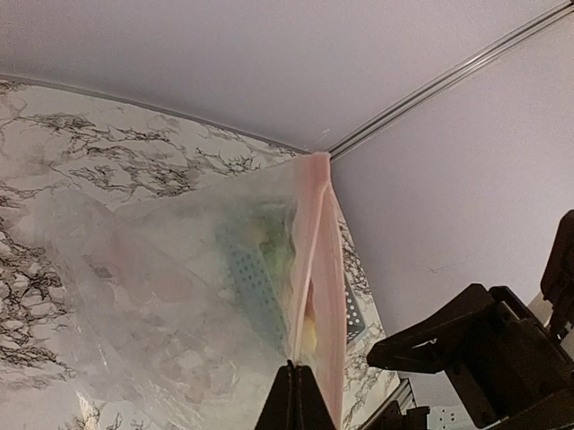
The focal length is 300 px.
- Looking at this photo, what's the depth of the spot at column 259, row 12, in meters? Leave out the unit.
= 0.42
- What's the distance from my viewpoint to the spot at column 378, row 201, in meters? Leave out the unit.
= 0.85
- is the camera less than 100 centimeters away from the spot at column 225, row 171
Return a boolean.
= true
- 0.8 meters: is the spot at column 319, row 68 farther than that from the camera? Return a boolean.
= false
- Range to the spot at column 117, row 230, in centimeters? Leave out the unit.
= 37
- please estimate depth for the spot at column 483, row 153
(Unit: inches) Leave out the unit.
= 26
